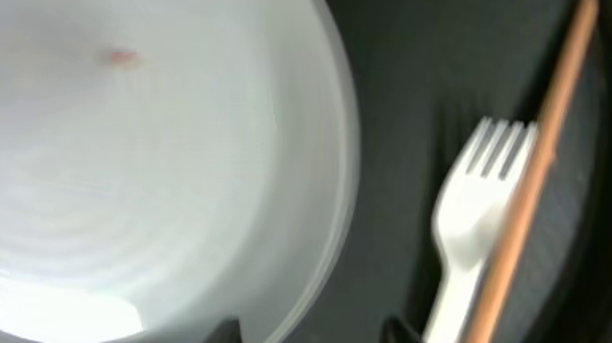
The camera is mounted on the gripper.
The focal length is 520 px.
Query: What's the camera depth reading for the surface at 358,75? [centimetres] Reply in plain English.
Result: The depth is 16.3 cm.
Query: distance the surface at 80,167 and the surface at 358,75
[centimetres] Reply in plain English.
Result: It comes to 9.4 cm.
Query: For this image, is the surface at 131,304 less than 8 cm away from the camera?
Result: no
